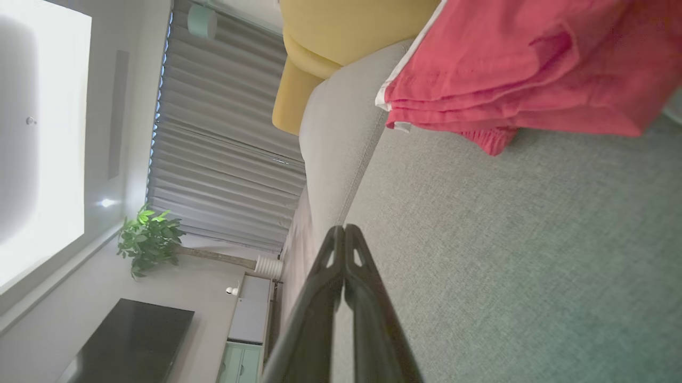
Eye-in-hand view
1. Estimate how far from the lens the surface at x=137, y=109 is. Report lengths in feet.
~10 feet.
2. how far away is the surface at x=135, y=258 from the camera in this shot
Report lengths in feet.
~10 feet.
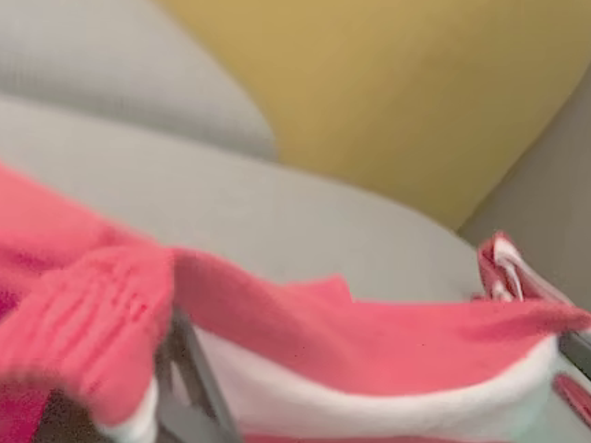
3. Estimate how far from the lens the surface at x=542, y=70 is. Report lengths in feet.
~3 feet.
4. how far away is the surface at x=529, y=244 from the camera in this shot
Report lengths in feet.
~3 feet.
